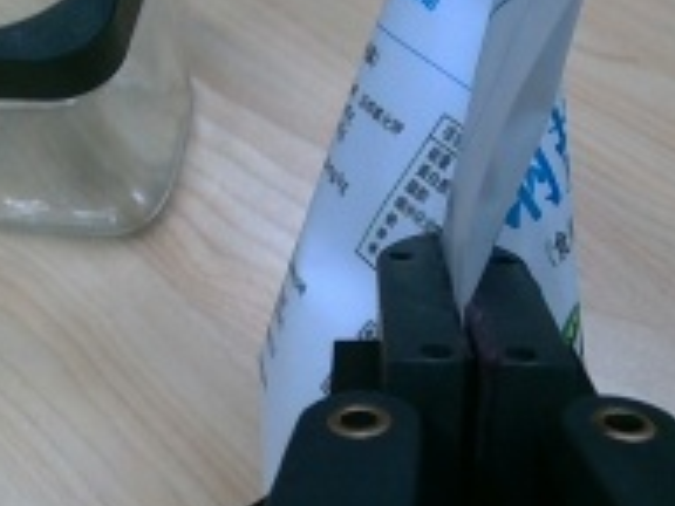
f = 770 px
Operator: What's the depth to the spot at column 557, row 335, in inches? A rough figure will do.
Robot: about 3 in
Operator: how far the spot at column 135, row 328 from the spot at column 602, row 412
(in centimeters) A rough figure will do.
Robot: about 18 cm
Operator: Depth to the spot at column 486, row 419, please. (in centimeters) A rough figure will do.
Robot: about 8 cm
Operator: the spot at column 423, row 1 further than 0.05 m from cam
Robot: yes
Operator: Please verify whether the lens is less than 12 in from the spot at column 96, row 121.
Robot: yes
